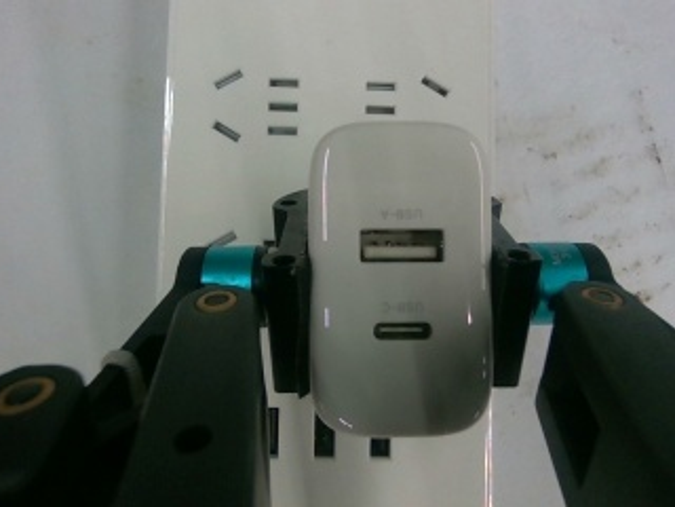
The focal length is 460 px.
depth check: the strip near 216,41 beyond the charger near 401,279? Yes
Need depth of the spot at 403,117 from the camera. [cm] It's about 11.9 centimetres away.
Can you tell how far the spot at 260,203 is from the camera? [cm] It's roughly 11.7 centimetres from the lens.
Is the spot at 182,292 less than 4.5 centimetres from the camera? No
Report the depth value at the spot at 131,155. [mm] I'd estimate 147 millimetres.
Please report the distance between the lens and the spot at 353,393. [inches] Its depth is about 3.4 inches.
